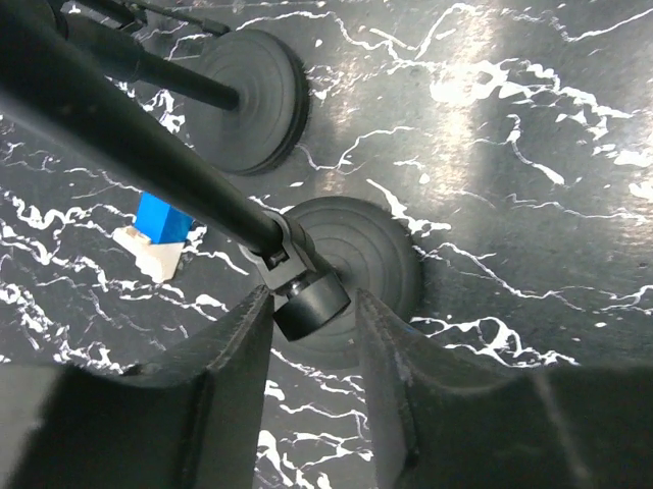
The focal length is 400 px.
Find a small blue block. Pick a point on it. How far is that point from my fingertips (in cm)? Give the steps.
Where the fingertips would meet: pixel (313, 296), depth ≈ 14.9 cm
Small blue block: pixel (161, 223), depth ≈ 32.5 cm
Ahead = object depth - fingertip depth = 32.5 - 14.9 = 17.6 cm
Right of the fingertips ≈ -12.6 cm
Down from the fingertips ≈ -3.8 cm
Distance = √(ahead² + right² + down²) = √(17.6² + (-12.6)² + (-3.8)²) = 22.0 cm
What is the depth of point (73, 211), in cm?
42.1
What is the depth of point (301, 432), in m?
0.320
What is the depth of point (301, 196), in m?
0.302
